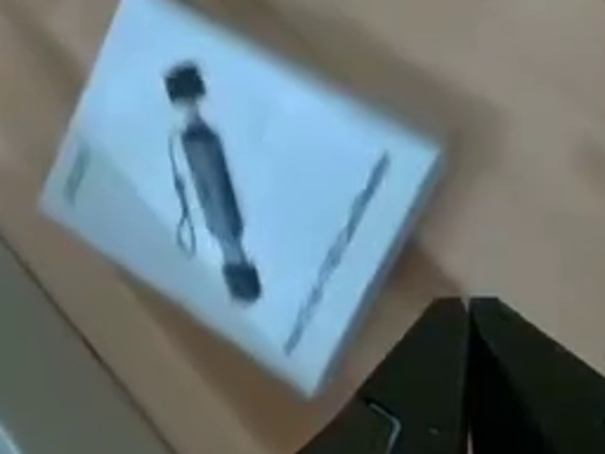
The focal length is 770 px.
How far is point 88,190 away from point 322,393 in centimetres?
10.2

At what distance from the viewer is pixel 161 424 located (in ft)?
0.911

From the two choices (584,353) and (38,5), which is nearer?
(584,353)

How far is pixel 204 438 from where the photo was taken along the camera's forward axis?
27.1 cm

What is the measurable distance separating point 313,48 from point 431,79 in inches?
1.60

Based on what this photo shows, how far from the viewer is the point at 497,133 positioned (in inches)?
8.65

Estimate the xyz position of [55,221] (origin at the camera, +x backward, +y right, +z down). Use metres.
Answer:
(-0.292, -0.088, -0.002)

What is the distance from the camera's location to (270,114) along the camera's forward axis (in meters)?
0.233

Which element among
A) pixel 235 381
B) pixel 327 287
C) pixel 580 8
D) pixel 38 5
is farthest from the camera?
pixel 38 5

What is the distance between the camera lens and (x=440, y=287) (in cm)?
23.0

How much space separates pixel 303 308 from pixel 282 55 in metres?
0.081

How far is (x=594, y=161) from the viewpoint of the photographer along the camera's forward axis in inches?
8.18

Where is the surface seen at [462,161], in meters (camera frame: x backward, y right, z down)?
(-0.225, 0.048, -0.019)

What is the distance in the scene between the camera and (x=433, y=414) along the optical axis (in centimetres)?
7.0

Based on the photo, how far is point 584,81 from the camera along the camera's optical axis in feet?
0.681

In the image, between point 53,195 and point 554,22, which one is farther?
point 53,195

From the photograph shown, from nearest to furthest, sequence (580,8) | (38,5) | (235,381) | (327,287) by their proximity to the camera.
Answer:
(580,8)
(327,287)
(235,381)
(38,5)

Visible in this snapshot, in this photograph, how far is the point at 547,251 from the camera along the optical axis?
0.215 m

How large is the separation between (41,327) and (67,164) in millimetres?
58

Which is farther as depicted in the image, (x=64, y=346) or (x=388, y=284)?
(x=64, y=346)

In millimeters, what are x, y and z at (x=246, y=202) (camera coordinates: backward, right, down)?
(-239, -16, -8)

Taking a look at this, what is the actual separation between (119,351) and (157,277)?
43mm
